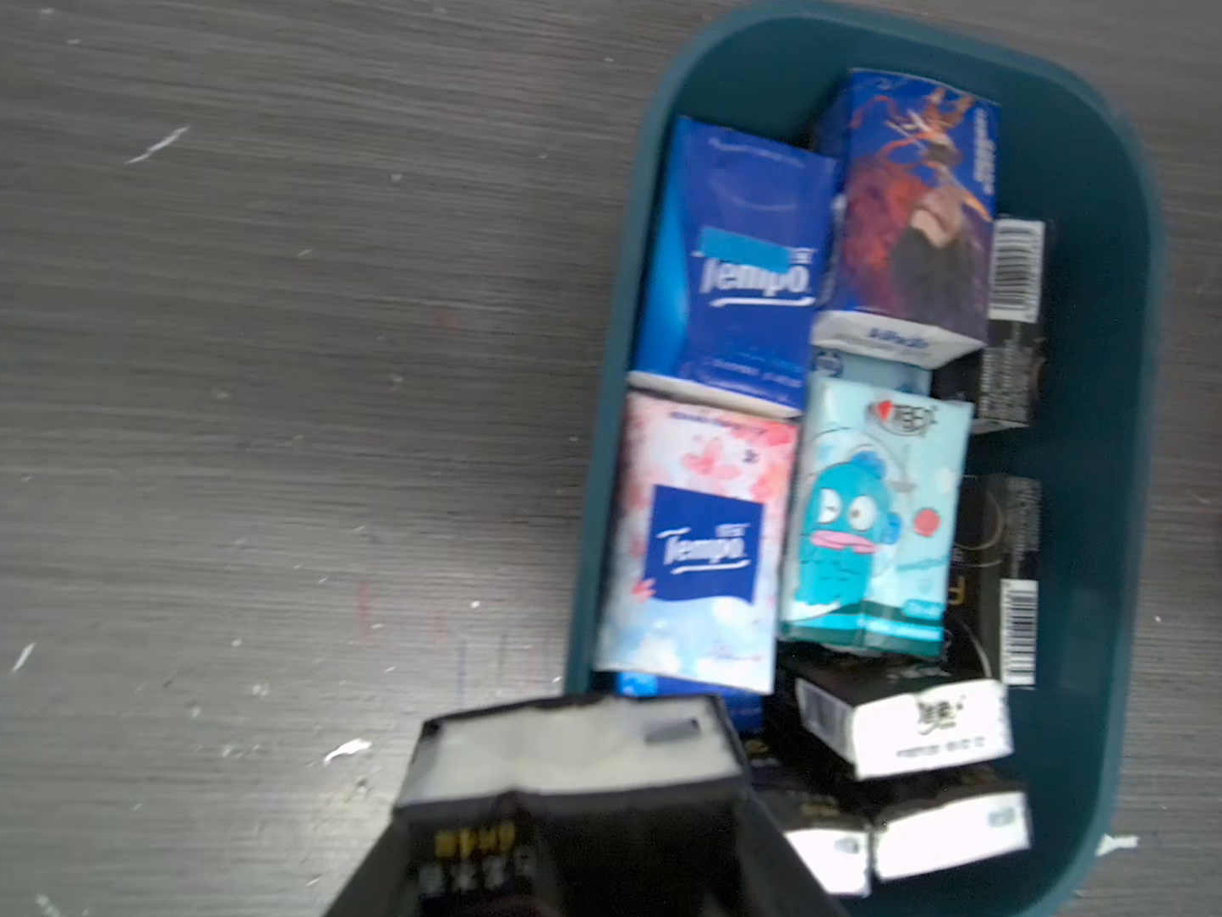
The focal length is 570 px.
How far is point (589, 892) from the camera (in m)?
0.07
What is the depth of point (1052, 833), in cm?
16.0
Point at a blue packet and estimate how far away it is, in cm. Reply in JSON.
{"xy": [744, 209], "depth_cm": 16.1}
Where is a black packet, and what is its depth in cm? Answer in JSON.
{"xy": [569, 879], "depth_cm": 6.8}
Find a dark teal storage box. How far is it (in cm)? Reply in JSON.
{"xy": [755, 75], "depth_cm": 17.3}
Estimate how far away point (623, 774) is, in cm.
7.3
